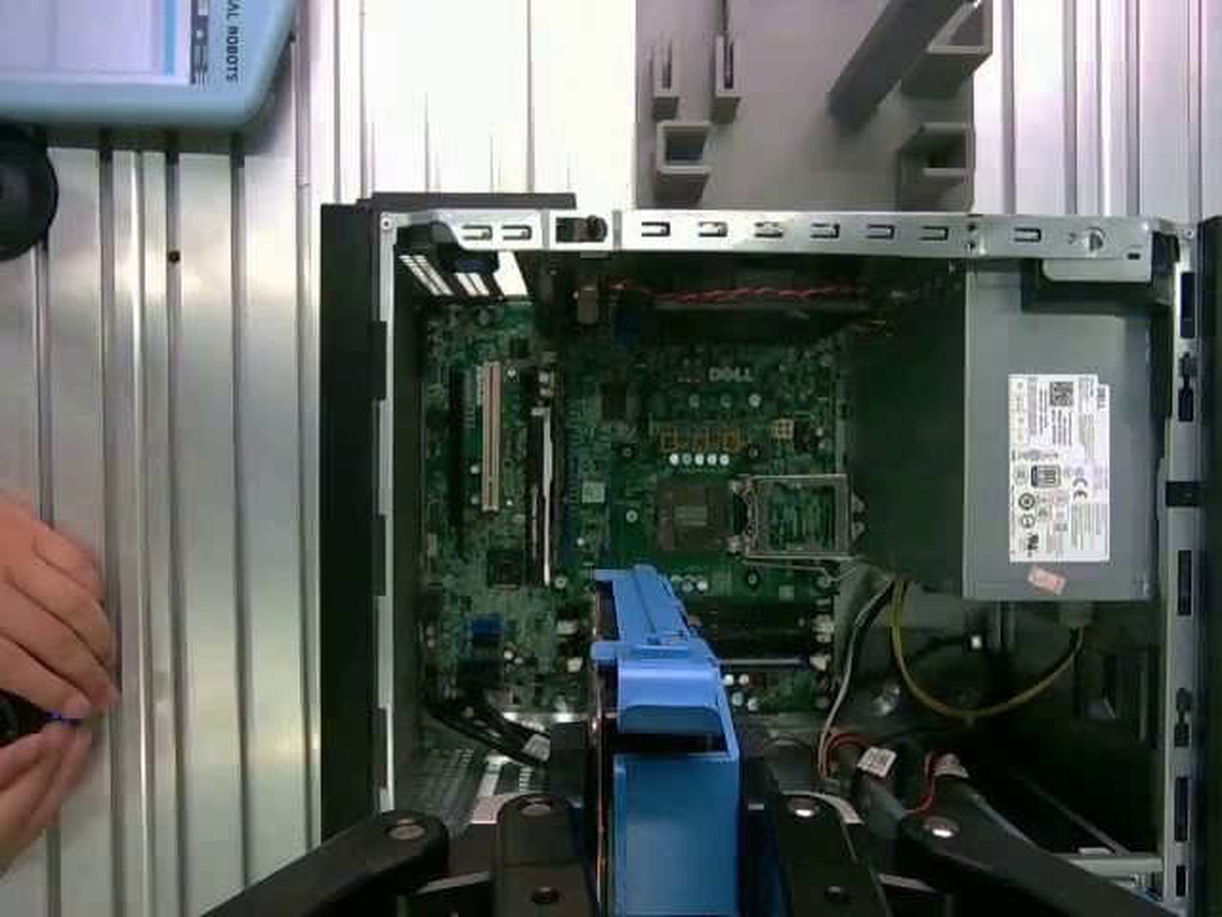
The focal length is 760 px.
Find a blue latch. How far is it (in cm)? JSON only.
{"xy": [676, 788], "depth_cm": 12.6}
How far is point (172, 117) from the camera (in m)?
0.428
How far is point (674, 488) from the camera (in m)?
0.447
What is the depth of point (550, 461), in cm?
37.8
